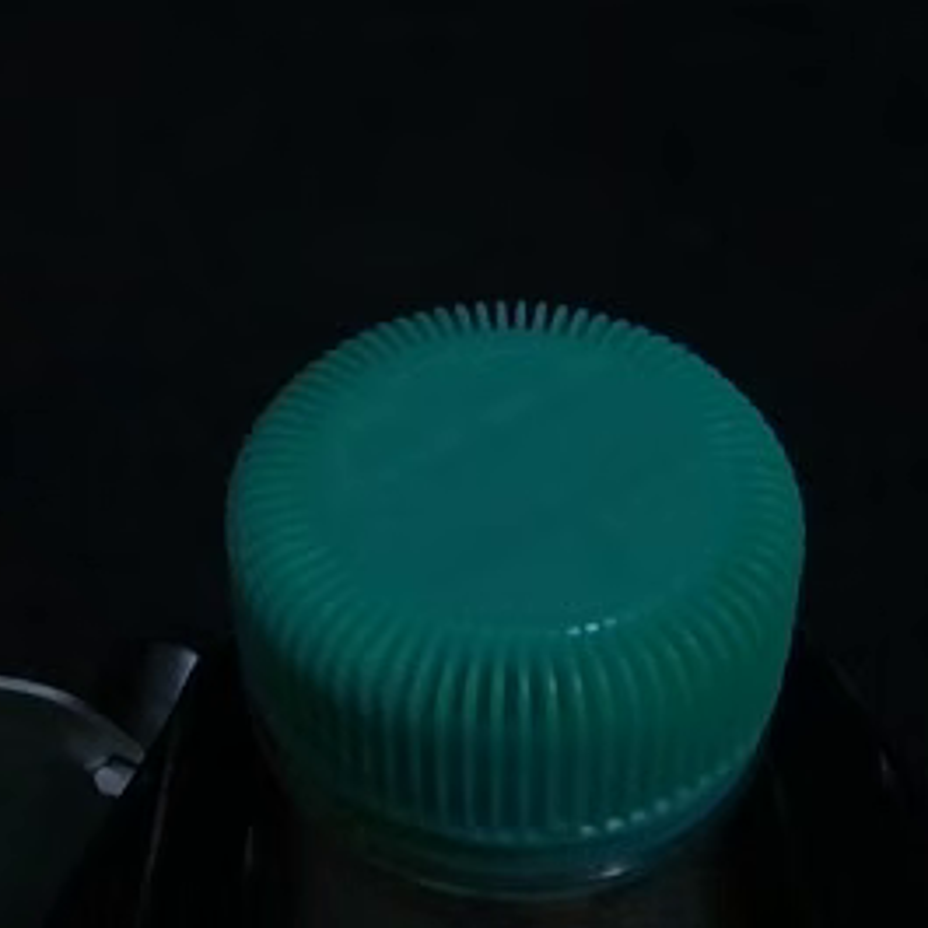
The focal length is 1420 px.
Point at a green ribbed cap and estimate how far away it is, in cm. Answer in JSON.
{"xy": [516, 520], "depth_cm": 7.0}
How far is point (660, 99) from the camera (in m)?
0.600
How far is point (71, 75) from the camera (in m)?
0.618
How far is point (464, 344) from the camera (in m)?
0.080
